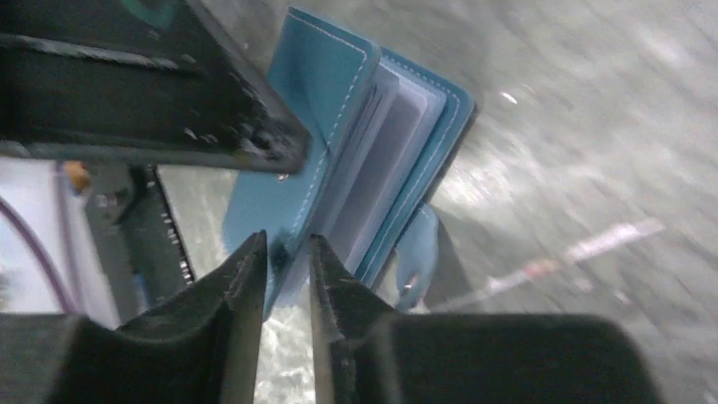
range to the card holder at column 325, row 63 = 0.13 m
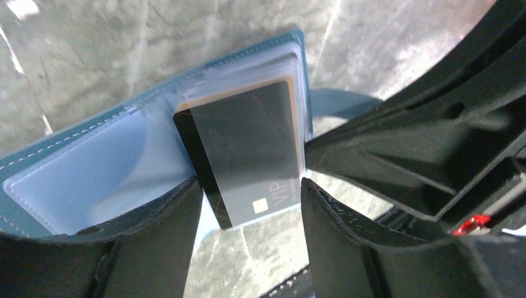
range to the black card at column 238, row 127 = 0.13 m
